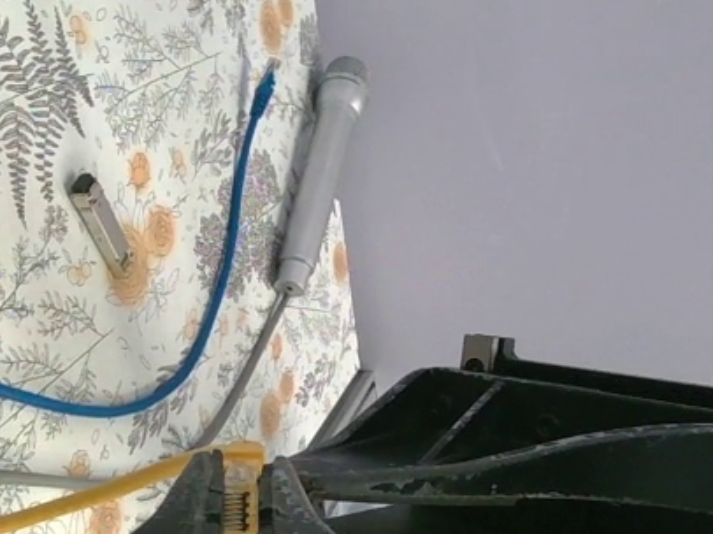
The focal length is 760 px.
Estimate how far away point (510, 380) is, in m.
0.203
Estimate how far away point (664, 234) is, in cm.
67.3
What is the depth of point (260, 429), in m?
0.590
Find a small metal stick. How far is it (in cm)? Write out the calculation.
Location: (104, 227)
Edges: (77, 177), (125, 273)
Apparent size = √((125 − 77)² + (273 − 177)²) = 107 px
Physical size ≈ 5.8 cm
Distance = focal length × physical size / apparent size = 760 × 5.8 / 107 = 41.2 cm
